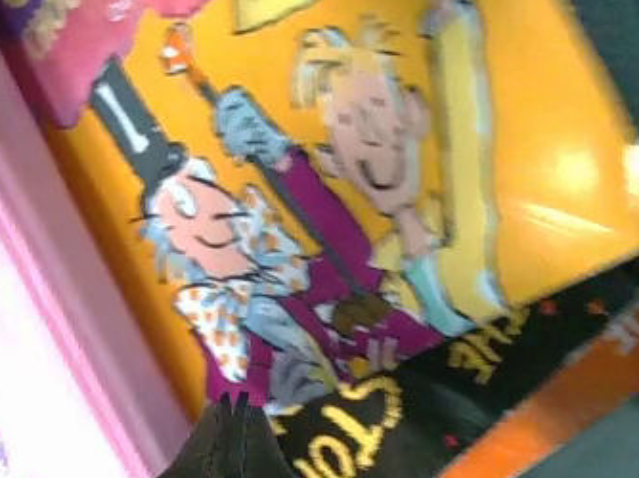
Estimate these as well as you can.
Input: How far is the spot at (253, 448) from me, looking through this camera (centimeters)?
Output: That's 11.1 cm.
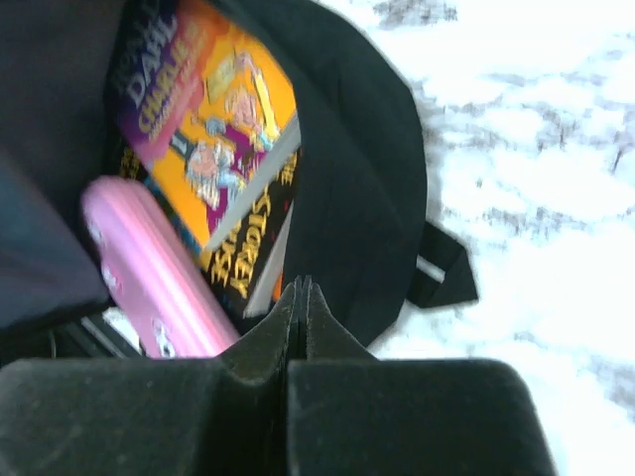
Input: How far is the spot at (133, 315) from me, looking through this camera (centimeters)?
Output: That's 27.8 cm.
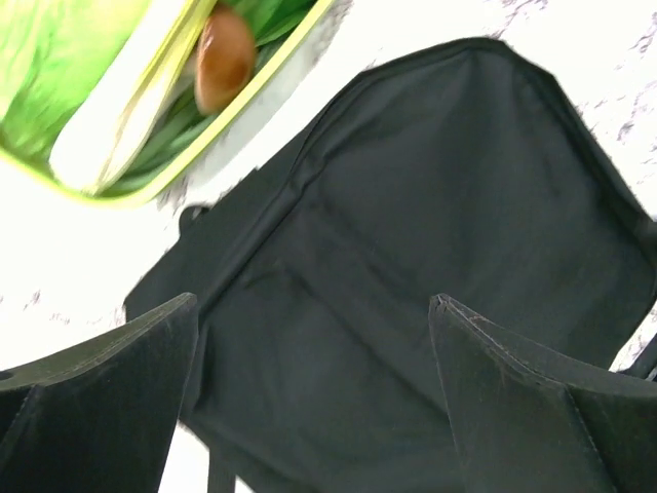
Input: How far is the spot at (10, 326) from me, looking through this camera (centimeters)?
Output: That's 36.7 cm.
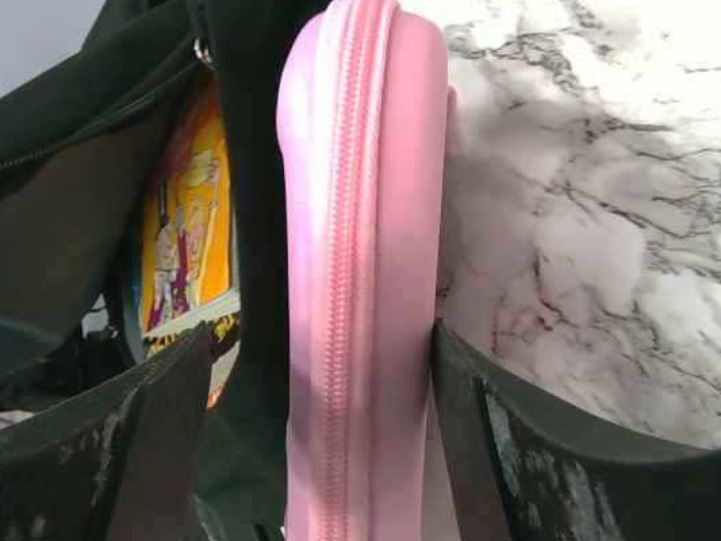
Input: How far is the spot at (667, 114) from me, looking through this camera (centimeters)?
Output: That's 16.6 cm.
